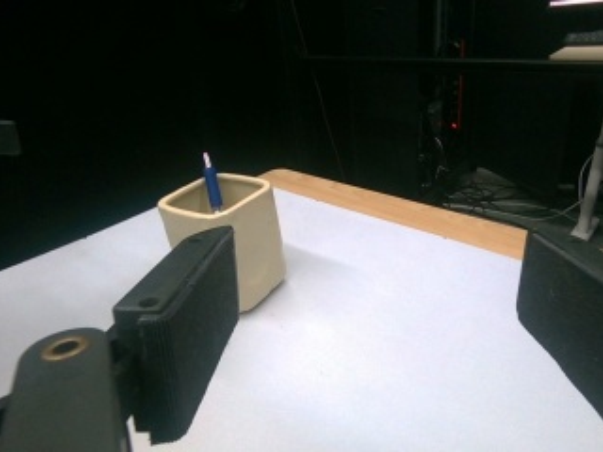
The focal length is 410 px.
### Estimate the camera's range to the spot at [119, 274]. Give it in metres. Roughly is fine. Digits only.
0.48

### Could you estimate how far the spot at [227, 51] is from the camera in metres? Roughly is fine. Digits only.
1.18

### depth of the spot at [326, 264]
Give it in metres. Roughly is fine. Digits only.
0.45

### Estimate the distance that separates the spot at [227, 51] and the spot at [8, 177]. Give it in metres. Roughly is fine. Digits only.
0.63

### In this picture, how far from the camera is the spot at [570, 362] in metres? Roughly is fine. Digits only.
0.08

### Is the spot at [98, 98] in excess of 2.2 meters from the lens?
No.

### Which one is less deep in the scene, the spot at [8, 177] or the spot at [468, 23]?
spot at [8, 177]

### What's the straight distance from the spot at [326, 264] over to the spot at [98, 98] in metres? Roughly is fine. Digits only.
0.78

